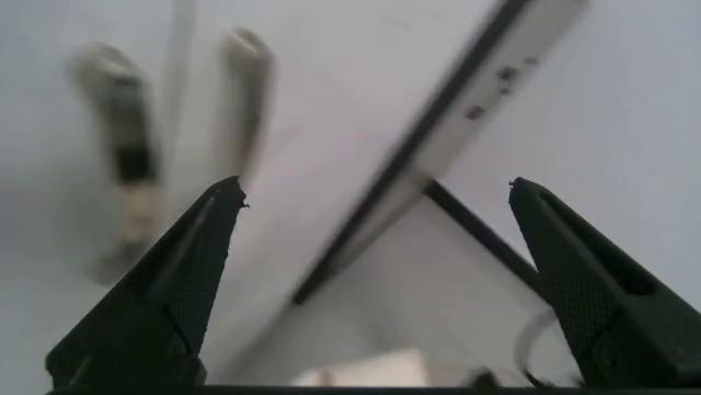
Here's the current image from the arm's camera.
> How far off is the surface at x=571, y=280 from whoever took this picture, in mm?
90
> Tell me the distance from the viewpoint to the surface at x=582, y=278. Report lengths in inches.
3.4
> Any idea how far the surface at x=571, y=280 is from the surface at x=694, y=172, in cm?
89.1
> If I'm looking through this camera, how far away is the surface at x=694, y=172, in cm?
70.6
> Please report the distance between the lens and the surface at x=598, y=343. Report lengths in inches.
3.1
